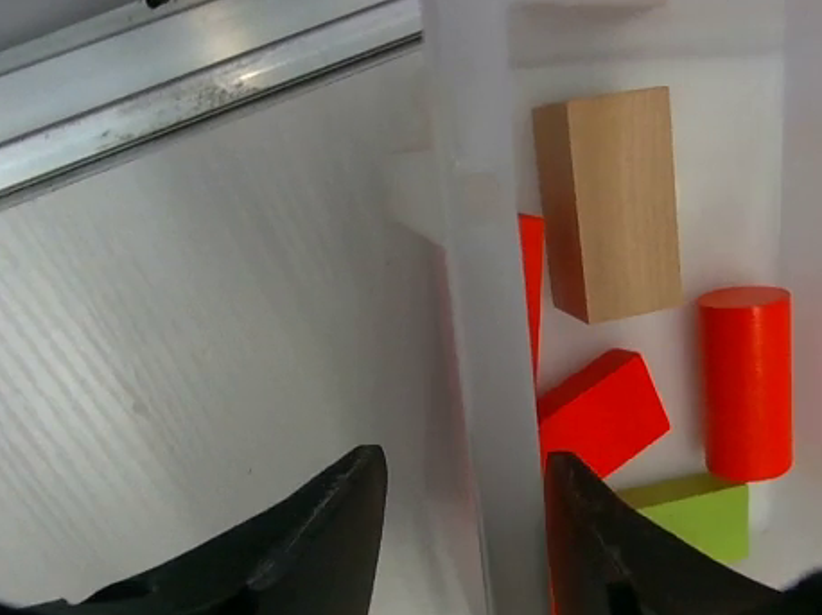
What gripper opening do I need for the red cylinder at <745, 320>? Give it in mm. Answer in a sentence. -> The red cylinder at <745, 320> measures 24 mm across.
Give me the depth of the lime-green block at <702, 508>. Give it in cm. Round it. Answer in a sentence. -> Measured from the camera, the lime-green block at <702, 508> is 21 cm away.
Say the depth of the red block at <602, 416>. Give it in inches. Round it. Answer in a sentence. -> The range from the camera to the red block at <602, 416> is 7 in.
